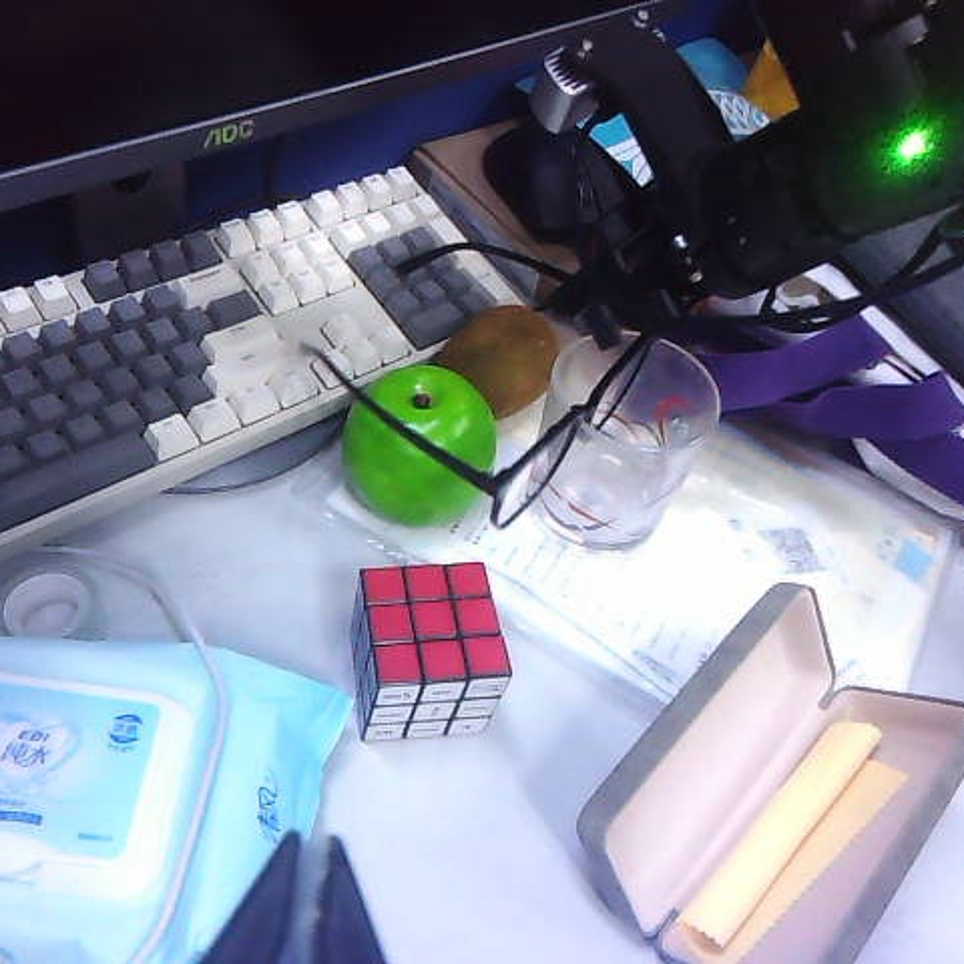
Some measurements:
the apple at <420, 442> offset left or right of the jaws ... right 1.5 cm
the apple at <420, 442> forward offset from the fingertips along the gripper's pointing direction ... 32.3 cm
